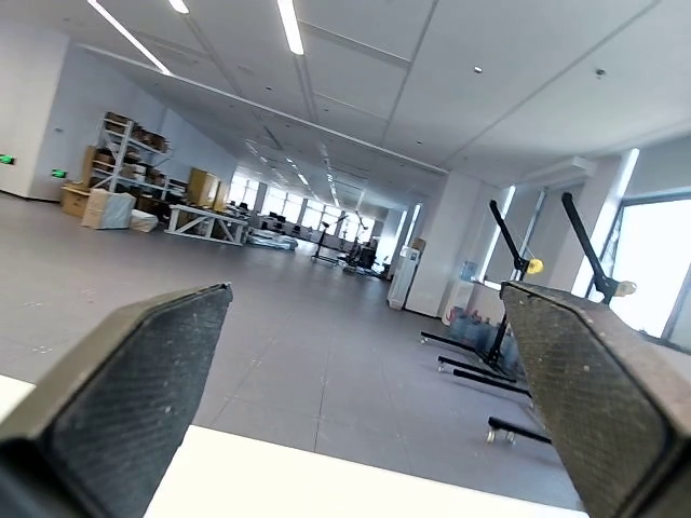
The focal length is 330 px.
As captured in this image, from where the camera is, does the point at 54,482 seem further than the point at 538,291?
No

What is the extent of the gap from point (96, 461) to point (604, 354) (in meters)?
0.094

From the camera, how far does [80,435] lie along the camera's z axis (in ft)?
0.173

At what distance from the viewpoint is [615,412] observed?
0.199ft

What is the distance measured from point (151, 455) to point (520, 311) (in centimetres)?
9.6

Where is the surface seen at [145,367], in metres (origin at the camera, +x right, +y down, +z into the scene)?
(-0.043, 0.019, 0.066)

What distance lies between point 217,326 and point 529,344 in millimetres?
87

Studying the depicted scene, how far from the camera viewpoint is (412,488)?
419mm

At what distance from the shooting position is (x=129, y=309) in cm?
6.9

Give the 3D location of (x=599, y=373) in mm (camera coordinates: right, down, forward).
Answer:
(46, 19, 63)

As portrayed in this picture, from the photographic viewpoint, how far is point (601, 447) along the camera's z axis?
0.209 ft

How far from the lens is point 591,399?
6.6 centimetres

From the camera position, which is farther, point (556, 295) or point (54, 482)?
point (556, 295)

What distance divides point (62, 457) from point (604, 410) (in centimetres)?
9.3

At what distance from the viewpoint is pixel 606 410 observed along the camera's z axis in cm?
6.3

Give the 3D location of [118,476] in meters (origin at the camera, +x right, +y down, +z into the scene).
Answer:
(-0.045, 0.038, 0.061)

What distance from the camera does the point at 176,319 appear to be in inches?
2.95

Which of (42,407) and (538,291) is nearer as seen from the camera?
(42,407)

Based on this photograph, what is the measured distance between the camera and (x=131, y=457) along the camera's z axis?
6.4cm

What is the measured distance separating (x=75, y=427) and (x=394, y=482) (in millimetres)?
449
